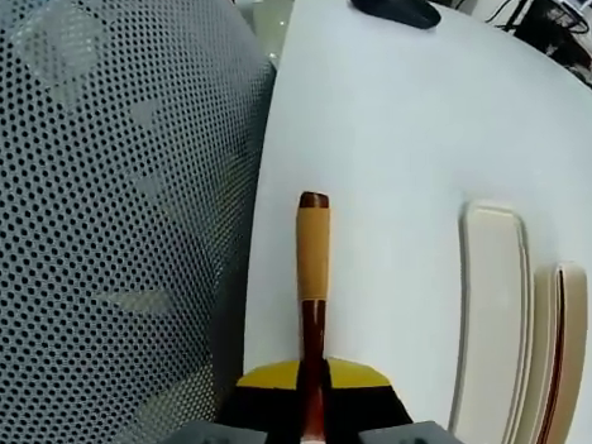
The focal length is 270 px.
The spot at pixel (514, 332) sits 11.6 centimetres from the camera.
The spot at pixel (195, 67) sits 12.0 centimetres from the camera.
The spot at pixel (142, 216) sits 10.4 centimetres from the camera.
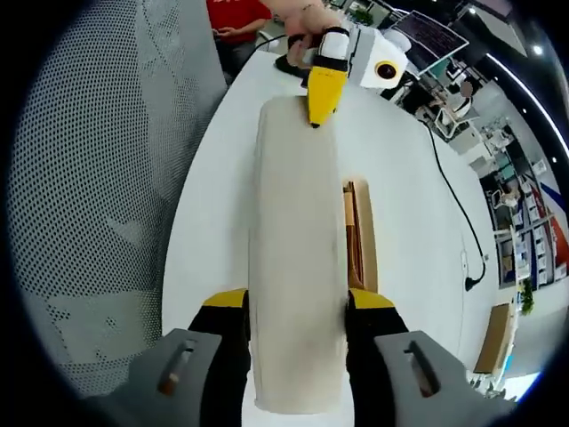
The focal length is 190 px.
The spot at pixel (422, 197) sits 32.6 centimetres from the camera.
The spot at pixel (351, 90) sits 39.6 centimetres from the camera.
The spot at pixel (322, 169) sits 11.4 centimetres from the camera.
